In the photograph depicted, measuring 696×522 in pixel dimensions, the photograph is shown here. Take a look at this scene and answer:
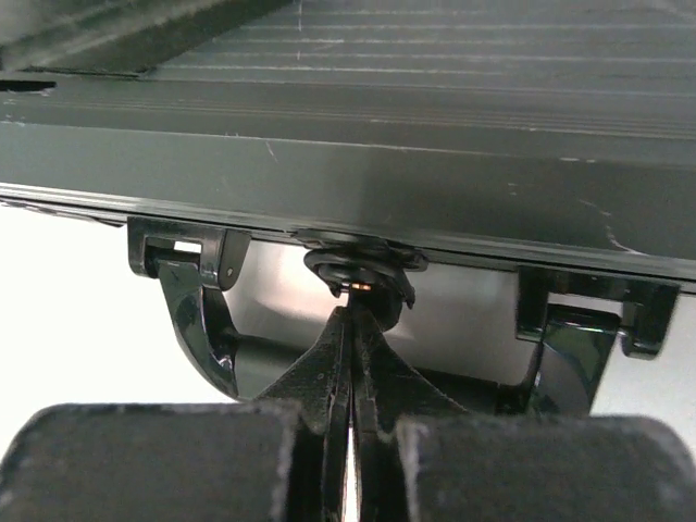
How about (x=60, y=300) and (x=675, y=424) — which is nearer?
(x=675, y=424)

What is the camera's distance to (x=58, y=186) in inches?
3.95

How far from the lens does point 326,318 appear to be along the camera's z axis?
0.18 metres

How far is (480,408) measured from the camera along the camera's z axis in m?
0.14

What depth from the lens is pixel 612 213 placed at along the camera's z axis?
6.8cm

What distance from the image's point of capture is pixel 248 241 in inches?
6.21

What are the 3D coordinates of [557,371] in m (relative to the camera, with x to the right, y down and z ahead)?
(0.057, 0.030, 0.126)

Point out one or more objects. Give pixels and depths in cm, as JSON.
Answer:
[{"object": "round catch", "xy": [358, 270], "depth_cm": 12.6}]

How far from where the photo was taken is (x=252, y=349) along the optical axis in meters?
0.16

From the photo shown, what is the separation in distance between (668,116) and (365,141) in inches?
1.70

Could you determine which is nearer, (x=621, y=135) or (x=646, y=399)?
(x=621, y=135)

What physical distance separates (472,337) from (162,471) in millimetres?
141

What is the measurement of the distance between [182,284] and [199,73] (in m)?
0.09

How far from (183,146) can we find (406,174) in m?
0.04

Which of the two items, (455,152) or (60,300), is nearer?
(455,152)

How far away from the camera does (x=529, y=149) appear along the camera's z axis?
0.07 metres

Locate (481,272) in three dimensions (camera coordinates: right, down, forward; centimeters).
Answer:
(4.6, 0.4, 16.0)

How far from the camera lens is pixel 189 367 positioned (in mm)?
192
